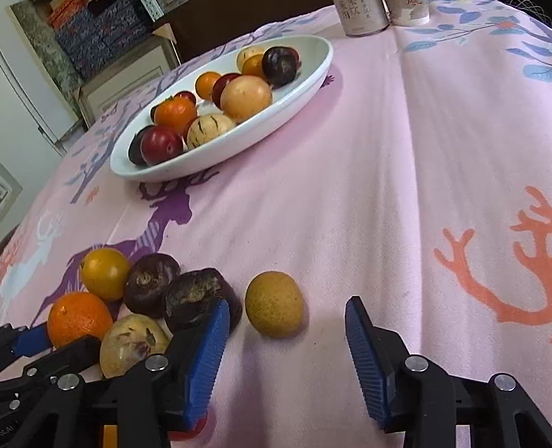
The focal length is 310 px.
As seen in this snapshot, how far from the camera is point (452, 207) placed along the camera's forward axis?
0.14 m

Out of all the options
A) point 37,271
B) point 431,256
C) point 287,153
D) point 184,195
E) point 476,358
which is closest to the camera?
point 476,358

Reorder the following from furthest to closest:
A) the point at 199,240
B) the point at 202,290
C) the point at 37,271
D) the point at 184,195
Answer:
the point at 37,271
the point at 184,195
the point at 199,240
the point at 202,290

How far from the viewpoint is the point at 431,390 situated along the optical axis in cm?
6.1

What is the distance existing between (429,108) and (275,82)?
0.16 metres

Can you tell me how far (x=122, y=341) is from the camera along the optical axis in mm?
127

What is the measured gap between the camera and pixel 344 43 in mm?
342

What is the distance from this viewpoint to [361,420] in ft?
0.31

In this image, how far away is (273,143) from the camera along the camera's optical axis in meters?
0.24

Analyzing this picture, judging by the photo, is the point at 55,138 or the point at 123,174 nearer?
the point at 123,174

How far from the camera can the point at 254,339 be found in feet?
0.45

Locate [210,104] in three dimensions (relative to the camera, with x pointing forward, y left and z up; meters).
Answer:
(0.343, 0.079, 0.141)

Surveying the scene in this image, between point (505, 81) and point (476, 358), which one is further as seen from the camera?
point (505, 81)

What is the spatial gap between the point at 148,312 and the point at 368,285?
4.80 inches

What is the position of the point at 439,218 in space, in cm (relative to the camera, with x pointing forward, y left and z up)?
(13.5, -7.8, 0.3)

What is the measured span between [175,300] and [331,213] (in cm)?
9.5

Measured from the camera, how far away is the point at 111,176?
0.35 meters

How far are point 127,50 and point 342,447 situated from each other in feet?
5.32

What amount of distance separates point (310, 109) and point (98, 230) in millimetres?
235

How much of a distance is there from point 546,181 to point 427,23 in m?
0.30

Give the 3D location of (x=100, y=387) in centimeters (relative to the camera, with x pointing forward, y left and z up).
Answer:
(6.8, 5.0, -4.6)

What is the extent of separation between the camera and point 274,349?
0.13 metres

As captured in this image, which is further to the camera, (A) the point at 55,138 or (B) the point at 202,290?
(A) the point at 55,138
